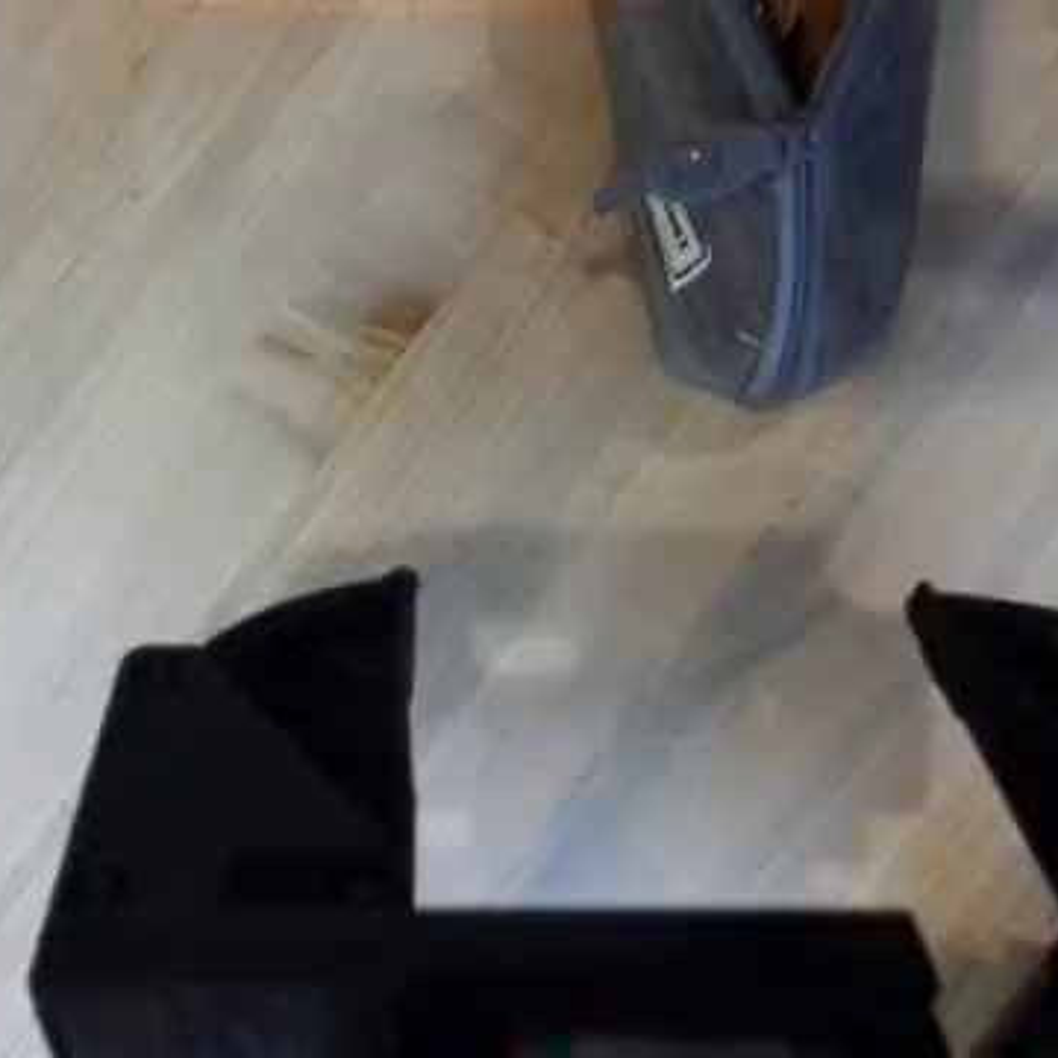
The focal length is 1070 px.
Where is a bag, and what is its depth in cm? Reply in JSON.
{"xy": [771, 89], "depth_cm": 28.3}
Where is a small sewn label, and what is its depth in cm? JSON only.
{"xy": [686, 254], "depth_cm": 33.1}
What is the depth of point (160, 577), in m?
0.38
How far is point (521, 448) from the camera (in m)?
0.37
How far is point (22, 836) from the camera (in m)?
0.38
